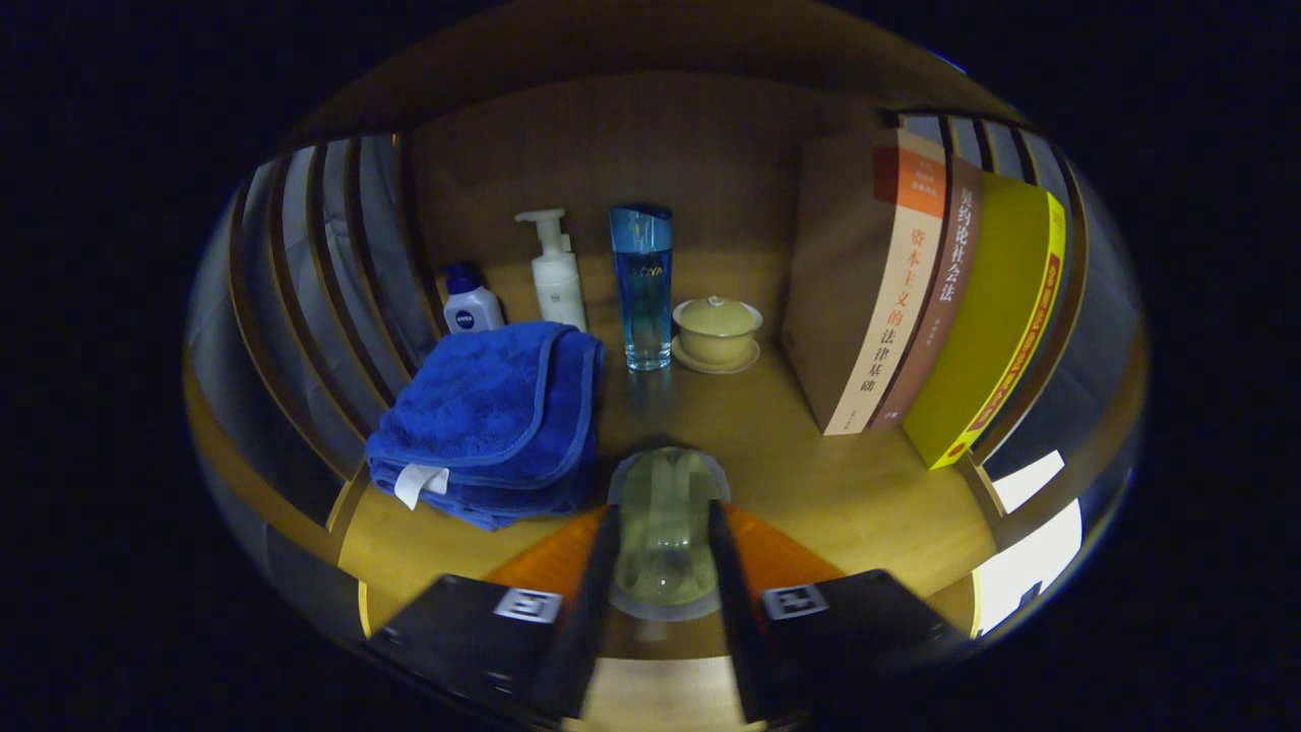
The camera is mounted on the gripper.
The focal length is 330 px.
Camera-frame coordinates of the white tag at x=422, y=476 (x right, y down, z forward), in meters? -> (-0.157, 0.073, 0.168)
Please provide the camera-relative position of the small bottle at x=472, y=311 as an (x, y, z) triple in meters, using the convention x right, y down, z forward. -> (-0.198, -0.082, 0.302)
Find the small cup in the camera frame (x right, y down, z forward) and report its coordinates in meters. -> (0.052, -0.058, 0.286)
